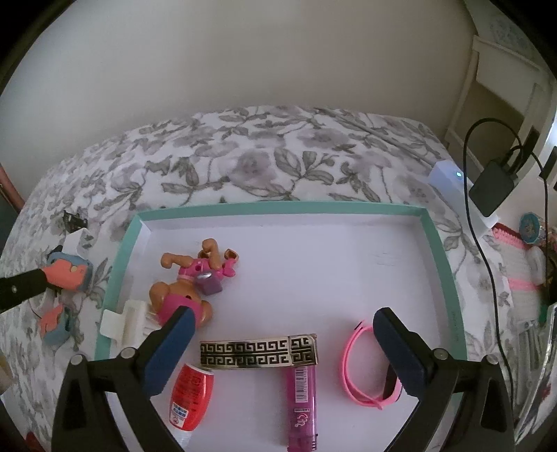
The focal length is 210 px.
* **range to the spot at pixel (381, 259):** 7.0 inches
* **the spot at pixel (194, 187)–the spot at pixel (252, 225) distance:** 3.8 inches
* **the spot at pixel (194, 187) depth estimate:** 9.1 inches
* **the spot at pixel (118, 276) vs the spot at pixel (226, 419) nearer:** the spot at pixel (226, 419)
